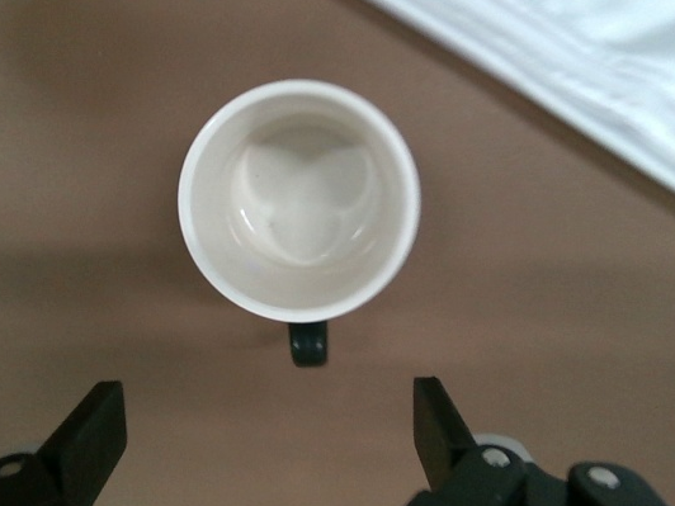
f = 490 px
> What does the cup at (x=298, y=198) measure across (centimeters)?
Just about 10.3 cm.
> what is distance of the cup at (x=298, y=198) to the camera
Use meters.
The depth is 0.260 m.
